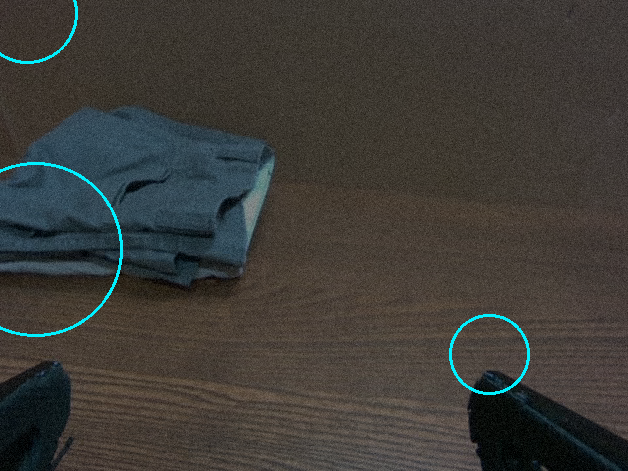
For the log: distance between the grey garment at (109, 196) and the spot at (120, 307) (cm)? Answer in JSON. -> {"result_cm": 9.8}
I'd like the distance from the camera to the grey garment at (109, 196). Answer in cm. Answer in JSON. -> {"result_cm": 35.9}
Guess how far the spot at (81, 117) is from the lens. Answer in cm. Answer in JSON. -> {"result_cm": 48.1}
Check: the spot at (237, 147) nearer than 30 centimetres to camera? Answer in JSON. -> {"result": false}
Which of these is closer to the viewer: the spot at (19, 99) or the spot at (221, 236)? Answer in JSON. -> {"result": "spot at (221, 236)"}
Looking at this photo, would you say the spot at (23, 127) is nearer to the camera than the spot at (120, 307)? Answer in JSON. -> {"result": false}
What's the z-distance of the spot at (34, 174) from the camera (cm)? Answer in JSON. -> {"result_cm": 41.3}
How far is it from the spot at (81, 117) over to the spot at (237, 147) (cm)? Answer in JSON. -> {"result_cm": 19.4}
